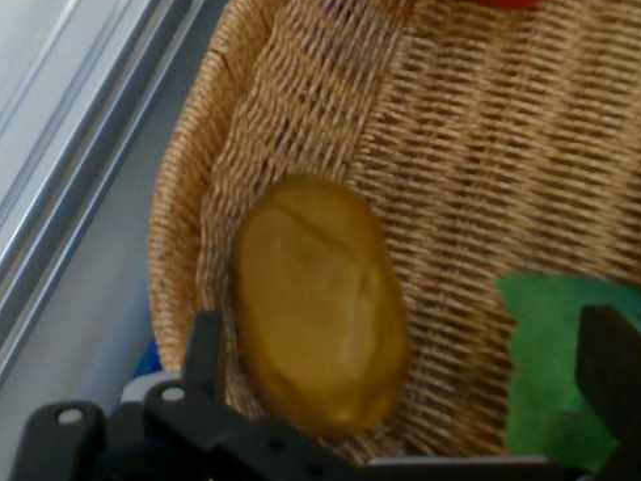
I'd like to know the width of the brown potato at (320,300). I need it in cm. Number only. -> 5.5
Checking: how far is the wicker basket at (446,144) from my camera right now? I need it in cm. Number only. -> 31.6
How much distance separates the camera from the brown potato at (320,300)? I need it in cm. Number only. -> 24.8
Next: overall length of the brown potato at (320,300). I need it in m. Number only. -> 0.087
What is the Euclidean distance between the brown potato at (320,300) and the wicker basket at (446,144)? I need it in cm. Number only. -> 10.3
